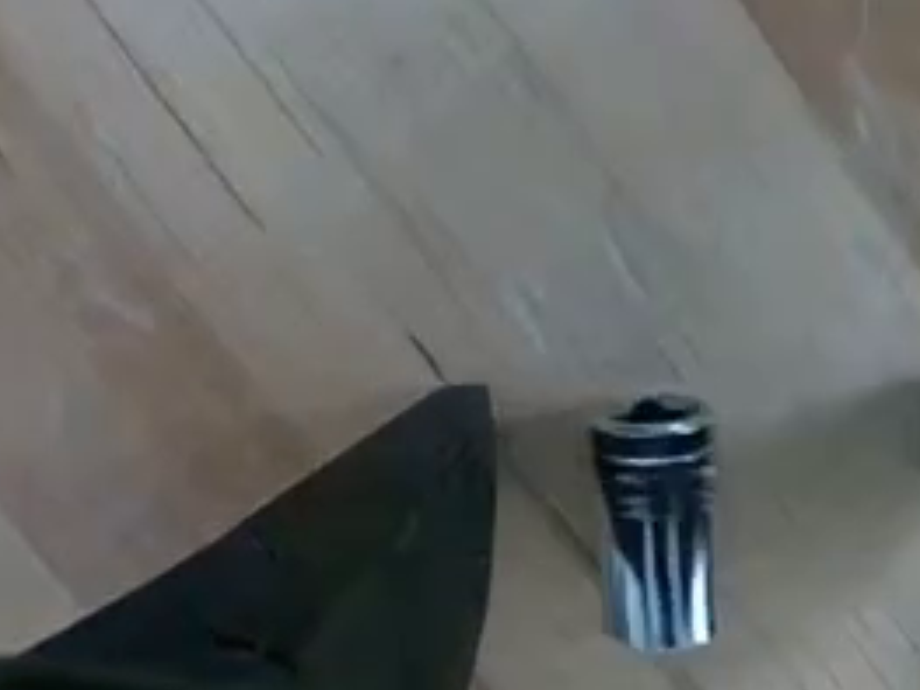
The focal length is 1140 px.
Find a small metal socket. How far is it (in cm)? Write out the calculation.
Location: (652, 439)
Edge pixels: (649, 397), (666, 652)
Span in the image = √((666 − 649)² + (652 − 397)²) = 256 px
Actual span ≈ 2.4 cm
Distance from the camera = focal length × actual span / span in the image = 1140 × 2.4 / 256 = 10.7 cm
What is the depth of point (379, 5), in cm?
9.8
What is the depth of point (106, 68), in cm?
9.9
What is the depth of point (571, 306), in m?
0.102
